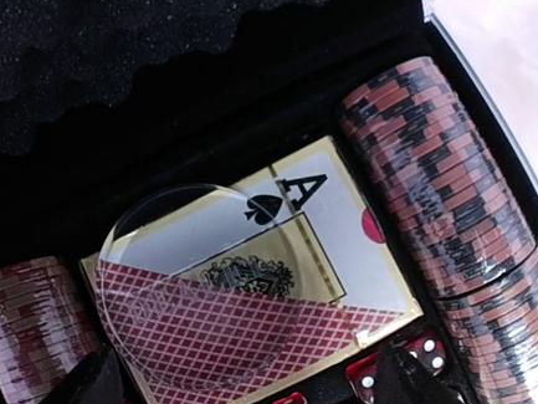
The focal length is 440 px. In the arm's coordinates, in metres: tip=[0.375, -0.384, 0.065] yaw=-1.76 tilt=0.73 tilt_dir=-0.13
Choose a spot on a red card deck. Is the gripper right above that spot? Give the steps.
Red card deck: at (251, 335)
Spot straight below the gripper: (250, 352)
Offset right in the image ≈ 0.000 m
Offset up in the image ≈ 0.006 m
Image right, in the arm's axes = (cos(yaw), sin(yaw)) = (cos(-1.76), sin(-1.76)) = (-0.188, -0.982)
Image up, in the arm's axes = (-sin(yaw), cos(yaw)) = (0.982, -0.188)
Move = offset right × image right + offset up × image up = 0.000 × (-0.188, -0.982) + 0.006 × (0.982, -0.188) = (0.006, -0.001) m
Target = tip + move = (0.375, -0.384) + (0.006, -0.001) = (0.381, -0.385) m
Length of the move = √(0.006² + (-0.001)²) = 0.006 m
Lined up (within 0.02 m)? 0.006 < 0.02, so yes
